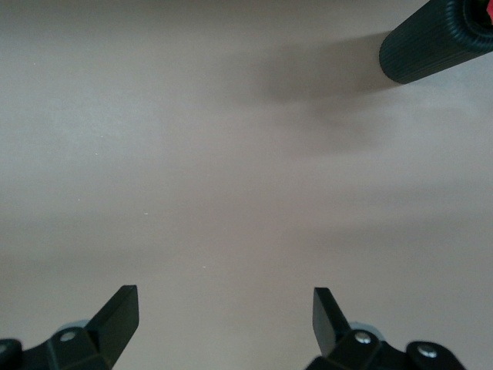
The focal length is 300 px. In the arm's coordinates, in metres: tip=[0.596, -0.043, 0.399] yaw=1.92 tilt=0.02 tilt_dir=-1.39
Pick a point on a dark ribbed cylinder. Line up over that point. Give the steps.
Dark ribbed cylinder: at (442, 36)
Spot straight below the gripper: (244, 193)
Gap right in the picture ≈ 0.251 m
Gap up in the picture ≈ 0.217 m
Picture right, in the arm's axes = (cos(yaw), sin(yaw)) = (cos(1.92), sin(1.92)) = (-0.342, 0.940)
Picture up, in the arm's axes = (-sin(yaw), cos(yaw)) = (-0.940, -0.342)
Move = gap right × picture right + gap up × picture up = 0.251 × (-0.342, 0.940) + 0.217 × (-0.940, -0.342) = (-0.290, 0.162) m
New position = tip + move = (0.596, -0.043) + (-0.290, 0.162) = (0.306, 0.119) m
Length of the move = √((-0.290)² + 0.162²) = 0.332 m
Lined up already (within 0.02 m)? 0.332 ≥ 0.02, so no
